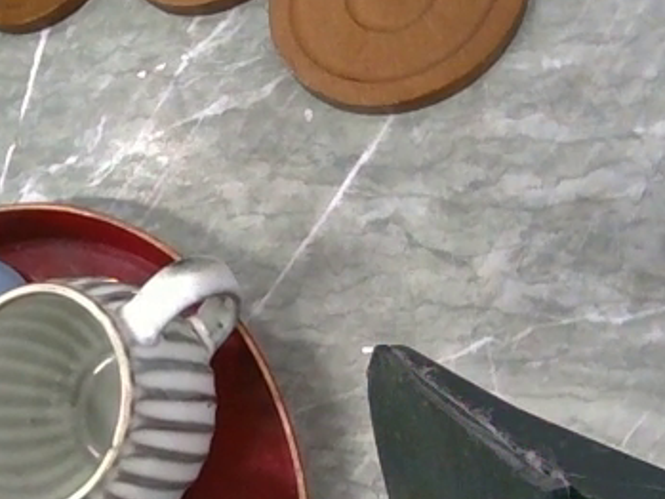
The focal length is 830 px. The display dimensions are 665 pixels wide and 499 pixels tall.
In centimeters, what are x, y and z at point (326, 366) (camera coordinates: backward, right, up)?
(-34.2, -0.3, -4.8)

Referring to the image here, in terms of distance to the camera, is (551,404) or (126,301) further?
(551,404)

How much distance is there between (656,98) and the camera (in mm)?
334

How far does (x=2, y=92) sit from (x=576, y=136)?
288 mm

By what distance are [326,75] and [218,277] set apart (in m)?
0.118

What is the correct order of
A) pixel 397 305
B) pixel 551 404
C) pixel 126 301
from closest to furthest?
pixel 126 301 < pixel 551 404 < pixel 397 305

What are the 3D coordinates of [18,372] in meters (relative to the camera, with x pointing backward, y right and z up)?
(-0.316, -0.126, -0.050)

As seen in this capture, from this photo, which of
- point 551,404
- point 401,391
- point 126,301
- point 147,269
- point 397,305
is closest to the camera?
point 401,391

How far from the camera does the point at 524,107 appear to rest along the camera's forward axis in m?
0.347

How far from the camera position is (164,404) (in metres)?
0.285

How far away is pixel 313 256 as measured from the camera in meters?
0.355

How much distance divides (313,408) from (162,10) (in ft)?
0.693

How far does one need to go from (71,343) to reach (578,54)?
231mm

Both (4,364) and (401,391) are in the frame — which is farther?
(4,364)

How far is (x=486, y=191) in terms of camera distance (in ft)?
1.124

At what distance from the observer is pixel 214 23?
1.312 ft

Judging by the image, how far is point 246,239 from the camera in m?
0.367

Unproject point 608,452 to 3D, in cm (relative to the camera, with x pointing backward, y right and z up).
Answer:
(-10.0, 3.0, -2.3)

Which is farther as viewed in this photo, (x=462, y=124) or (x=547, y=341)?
(x=462, y=124)

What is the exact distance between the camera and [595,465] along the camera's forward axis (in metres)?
0.095

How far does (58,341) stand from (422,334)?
0.476ft

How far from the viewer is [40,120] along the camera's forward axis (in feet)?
1.368
